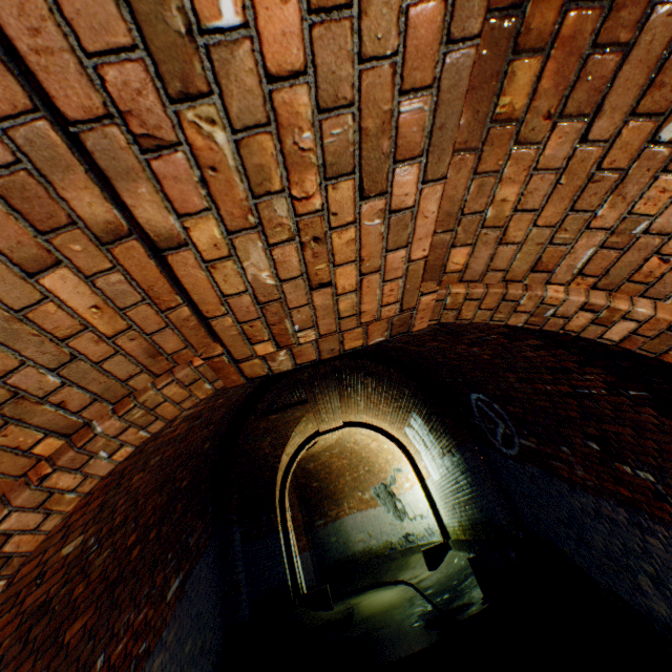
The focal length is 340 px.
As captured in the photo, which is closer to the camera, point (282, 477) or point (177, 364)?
point (177, 364)

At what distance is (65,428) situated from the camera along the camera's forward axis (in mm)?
1243

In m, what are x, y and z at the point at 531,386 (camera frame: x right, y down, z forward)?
(2.01, 0.52, 3.46)

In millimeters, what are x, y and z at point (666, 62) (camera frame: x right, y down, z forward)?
(799, -661, 812)

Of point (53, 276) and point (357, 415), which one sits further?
point (357, 415)

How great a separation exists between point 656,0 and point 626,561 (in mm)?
4438

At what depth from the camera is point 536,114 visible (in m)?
0.93

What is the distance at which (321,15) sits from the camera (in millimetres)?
580

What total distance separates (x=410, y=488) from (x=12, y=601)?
11.7m

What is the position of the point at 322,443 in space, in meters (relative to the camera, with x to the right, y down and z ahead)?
(-0.49, 4.01, 12.52)

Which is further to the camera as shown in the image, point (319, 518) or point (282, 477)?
point (319, 518)

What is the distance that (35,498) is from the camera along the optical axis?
1229mm

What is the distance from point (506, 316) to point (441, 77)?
1.21 m

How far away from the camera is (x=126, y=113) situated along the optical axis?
2.00 ft

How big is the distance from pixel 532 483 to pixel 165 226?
5269 mm

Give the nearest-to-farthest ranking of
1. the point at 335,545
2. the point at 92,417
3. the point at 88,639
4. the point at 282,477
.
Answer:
the point at 92,417
the point at 88,639
the point at 282,477
the point at 335,545

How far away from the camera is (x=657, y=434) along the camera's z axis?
8.01 feet

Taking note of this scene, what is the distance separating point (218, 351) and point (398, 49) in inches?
45.0

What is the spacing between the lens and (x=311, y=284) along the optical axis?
3.76 feet

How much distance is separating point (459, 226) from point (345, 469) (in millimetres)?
14134

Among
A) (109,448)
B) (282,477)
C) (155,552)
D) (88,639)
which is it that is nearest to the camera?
(109,448)

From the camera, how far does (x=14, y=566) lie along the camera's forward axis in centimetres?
128

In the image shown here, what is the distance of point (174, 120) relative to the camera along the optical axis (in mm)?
641
